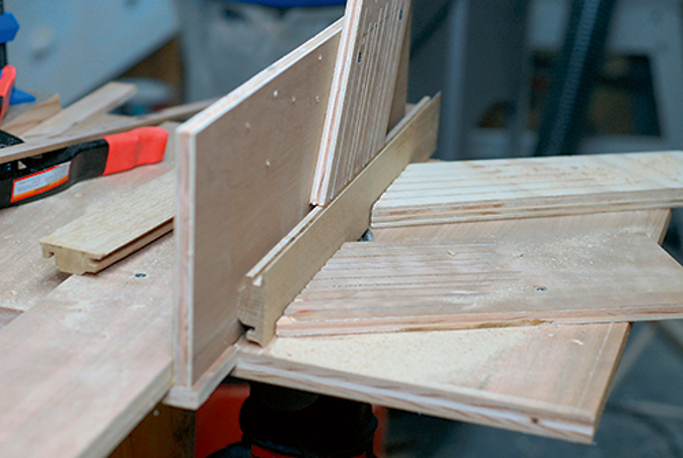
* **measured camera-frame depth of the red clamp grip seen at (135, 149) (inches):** 38.9
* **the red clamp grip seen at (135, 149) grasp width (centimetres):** 3.5
